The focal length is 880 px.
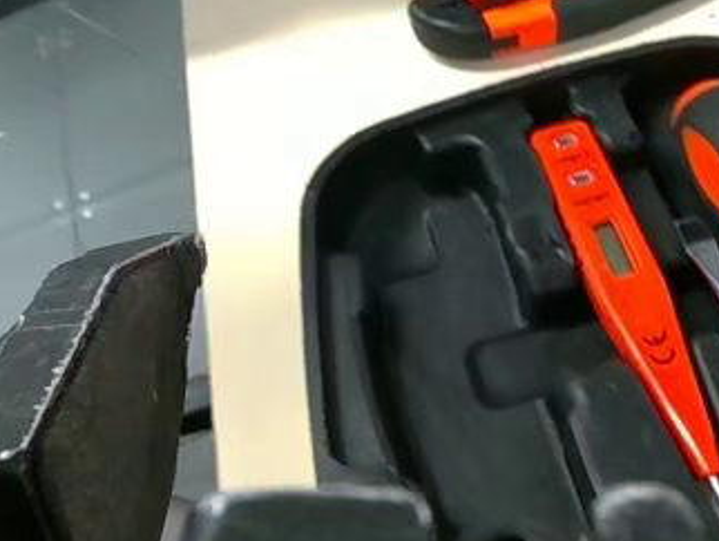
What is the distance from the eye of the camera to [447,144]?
0.814 feet

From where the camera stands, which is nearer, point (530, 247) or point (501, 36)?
point (530, 247)

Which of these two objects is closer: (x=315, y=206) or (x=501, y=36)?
(x=315, y=206)

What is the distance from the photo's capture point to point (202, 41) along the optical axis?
0.344m

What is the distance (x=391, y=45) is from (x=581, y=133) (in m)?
0.096

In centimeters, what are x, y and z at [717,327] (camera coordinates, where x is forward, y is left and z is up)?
(20.4, -8.5, -1.3)

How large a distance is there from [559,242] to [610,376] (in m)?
0.042

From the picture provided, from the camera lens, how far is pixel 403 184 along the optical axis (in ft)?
0.834

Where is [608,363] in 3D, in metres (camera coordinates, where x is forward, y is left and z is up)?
(0.199, -0.057, -0.021)

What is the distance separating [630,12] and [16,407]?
273mm

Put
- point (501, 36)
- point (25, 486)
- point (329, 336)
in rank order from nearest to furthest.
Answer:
point (25, 486) → point (329, 336) → point (501, 36)

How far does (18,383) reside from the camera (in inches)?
2.59

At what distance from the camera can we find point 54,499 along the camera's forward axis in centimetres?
6.3

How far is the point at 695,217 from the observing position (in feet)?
0.716

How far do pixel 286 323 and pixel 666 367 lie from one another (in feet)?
0.343

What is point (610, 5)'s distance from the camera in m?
0.289

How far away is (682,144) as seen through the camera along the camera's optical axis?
0.755 feet

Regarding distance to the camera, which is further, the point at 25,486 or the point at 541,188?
the point at 541,188

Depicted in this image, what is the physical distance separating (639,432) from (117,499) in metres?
0.139

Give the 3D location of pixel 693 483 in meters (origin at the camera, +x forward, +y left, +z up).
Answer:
(0.178, -0.068, -0.044)

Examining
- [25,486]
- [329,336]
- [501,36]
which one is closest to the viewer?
[25,486]

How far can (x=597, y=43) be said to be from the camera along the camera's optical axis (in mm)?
289
